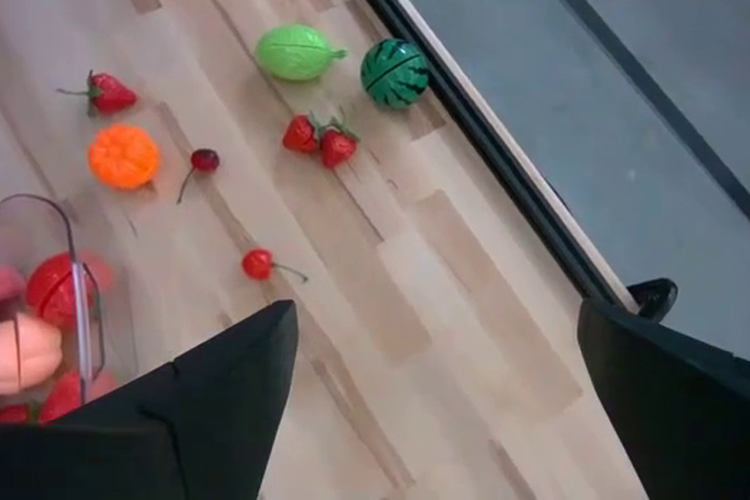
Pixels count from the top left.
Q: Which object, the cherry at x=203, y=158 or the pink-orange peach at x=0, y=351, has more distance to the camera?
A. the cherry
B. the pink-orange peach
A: A
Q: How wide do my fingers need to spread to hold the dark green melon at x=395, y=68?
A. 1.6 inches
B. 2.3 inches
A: B
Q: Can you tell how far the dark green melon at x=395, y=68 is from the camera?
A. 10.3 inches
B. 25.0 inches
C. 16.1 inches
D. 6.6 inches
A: C
